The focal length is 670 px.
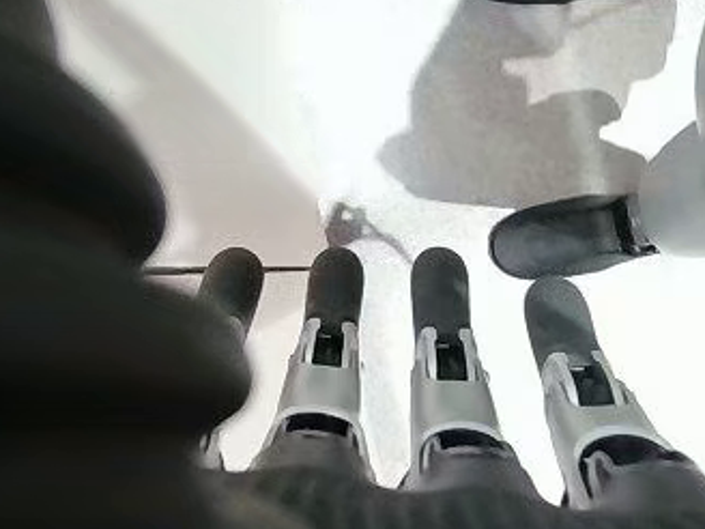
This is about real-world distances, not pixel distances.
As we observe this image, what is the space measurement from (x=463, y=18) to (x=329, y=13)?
12.4 centimetres

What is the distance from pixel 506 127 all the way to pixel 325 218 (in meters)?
0.180

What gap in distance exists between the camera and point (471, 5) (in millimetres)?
612

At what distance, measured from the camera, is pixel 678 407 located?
1.834 ft

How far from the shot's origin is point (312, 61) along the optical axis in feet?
2.025

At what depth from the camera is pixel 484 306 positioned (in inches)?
22.96

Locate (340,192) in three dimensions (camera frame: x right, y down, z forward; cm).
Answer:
(-1.0, -6.7, 60.5)

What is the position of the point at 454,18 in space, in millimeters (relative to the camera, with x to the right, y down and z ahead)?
(95, -228, 611)

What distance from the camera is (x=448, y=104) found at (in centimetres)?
60.3

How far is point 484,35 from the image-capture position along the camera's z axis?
1.992 ft

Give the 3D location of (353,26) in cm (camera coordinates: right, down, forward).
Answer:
(0.2, -22.4, 61.8)

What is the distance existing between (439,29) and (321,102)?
0.128 metres

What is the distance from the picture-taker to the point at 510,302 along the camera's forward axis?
22.74 inches

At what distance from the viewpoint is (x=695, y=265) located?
568 millimetres

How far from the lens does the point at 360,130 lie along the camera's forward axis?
60.9 centimetres
